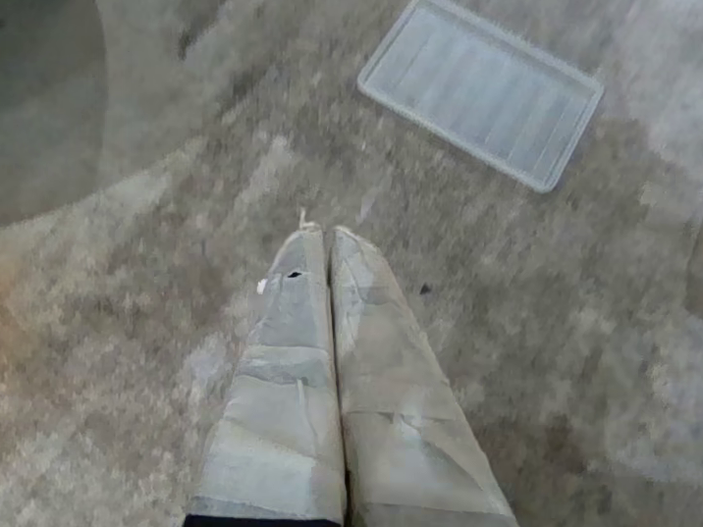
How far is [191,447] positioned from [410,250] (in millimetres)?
322

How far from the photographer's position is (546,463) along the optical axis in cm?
68.4

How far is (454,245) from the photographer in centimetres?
74.8

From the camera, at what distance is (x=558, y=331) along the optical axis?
29.00 inches

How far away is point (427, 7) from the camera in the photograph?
85.6 centimetres

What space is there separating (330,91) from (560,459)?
19.28 inches

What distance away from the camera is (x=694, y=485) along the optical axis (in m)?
0.707

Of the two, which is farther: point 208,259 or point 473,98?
point 473,98

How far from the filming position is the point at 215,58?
0.775 metres

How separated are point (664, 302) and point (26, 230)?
2.369ft

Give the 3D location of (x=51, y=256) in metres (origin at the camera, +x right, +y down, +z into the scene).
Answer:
(-0.326, -0.008, 0.654)

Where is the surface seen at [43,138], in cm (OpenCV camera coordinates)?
(-35.6, -14.5, 69.8)

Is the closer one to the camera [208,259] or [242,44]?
[208,259]

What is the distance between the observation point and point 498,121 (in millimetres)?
816

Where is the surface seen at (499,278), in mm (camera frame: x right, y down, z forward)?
(162, 17, 745)

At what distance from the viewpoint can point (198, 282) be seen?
676 millimetres

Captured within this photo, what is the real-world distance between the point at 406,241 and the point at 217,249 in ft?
0.704

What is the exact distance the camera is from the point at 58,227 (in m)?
0.666

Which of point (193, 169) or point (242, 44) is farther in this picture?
point (242, 44)

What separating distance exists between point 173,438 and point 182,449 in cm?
1.5

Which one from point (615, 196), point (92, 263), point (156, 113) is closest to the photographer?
point (92, 263)

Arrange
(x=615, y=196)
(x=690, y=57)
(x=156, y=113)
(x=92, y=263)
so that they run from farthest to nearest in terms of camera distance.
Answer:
(x=690, y=57) > (x=615, y=196) > (x=156, y=113) > (x=92, y=263)

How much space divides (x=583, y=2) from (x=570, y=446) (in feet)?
1.931
